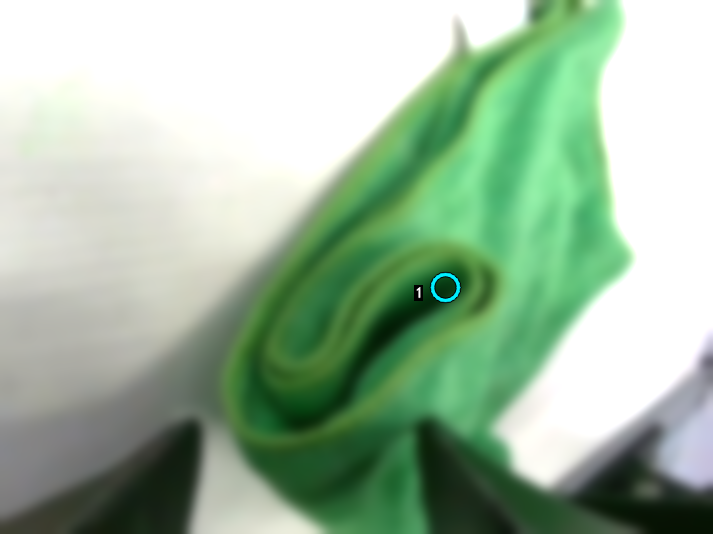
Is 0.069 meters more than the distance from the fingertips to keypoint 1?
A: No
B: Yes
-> B: Yes
